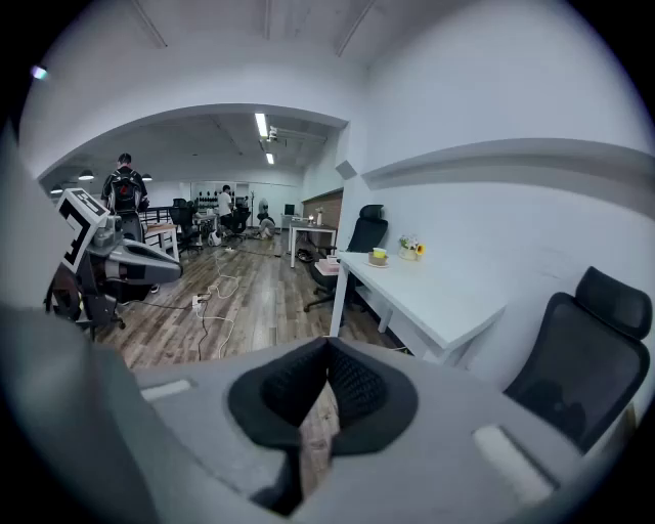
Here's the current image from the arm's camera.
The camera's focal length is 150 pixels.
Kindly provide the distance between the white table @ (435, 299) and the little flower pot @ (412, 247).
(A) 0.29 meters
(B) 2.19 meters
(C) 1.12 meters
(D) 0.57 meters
(D)

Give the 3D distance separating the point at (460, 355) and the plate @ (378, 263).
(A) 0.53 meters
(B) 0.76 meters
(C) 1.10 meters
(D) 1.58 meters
(B)

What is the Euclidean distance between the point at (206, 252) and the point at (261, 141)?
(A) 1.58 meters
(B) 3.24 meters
(B)

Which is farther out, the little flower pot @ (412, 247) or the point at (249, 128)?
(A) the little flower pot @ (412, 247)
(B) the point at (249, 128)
(B)

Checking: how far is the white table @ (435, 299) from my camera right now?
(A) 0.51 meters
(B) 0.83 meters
(A)

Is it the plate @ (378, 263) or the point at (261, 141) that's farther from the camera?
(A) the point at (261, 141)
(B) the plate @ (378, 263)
(A)

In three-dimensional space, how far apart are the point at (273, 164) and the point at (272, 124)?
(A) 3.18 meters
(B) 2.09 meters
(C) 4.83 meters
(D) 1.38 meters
(B)

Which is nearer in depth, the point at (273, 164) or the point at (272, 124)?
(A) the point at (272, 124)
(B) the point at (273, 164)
(A)

